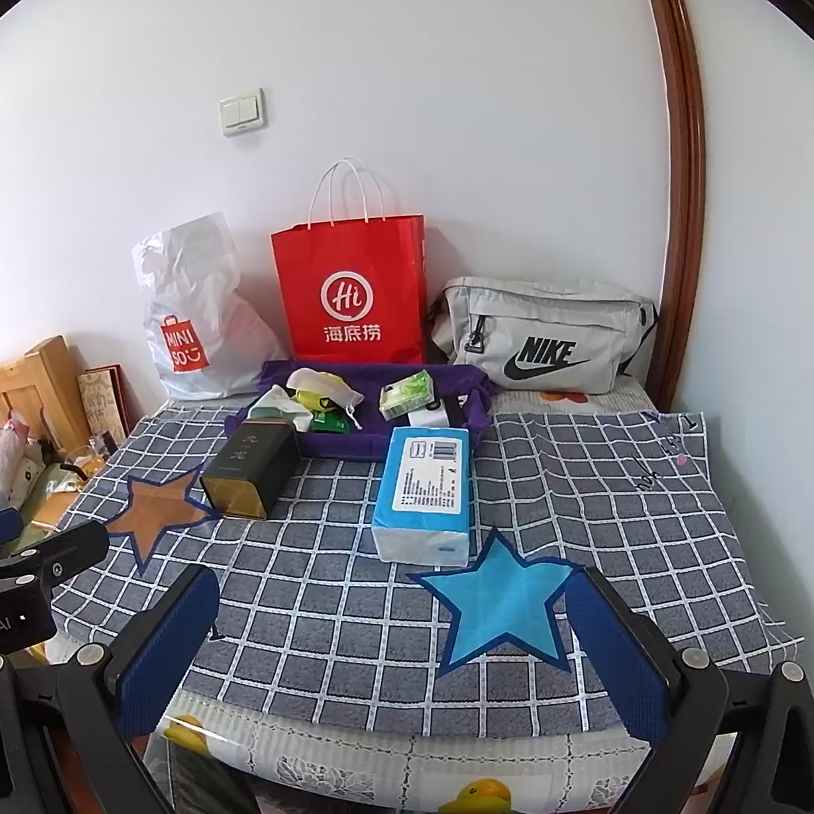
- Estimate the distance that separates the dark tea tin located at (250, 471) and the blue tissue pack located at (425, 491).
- approximately 19.1 cm
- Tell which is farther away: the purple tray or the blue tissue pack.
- the purple tray
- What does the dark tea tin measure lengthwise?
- approximately 13.9 cm
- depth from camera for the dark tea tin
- approximately 42.6 cm
